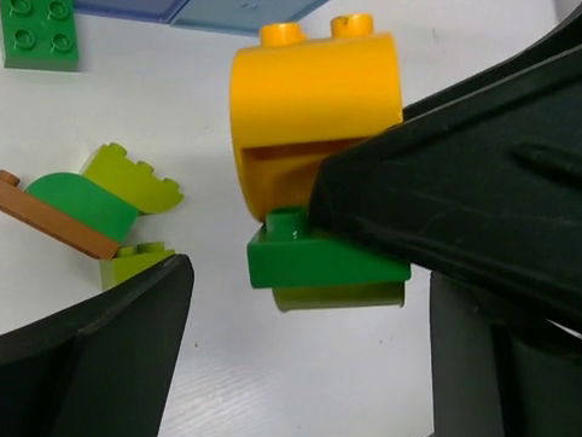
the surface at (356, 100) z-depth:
8 cm
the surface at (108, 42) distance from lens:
26 cm
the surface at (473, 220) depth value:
8 cm
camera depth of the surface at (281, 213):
9 cm
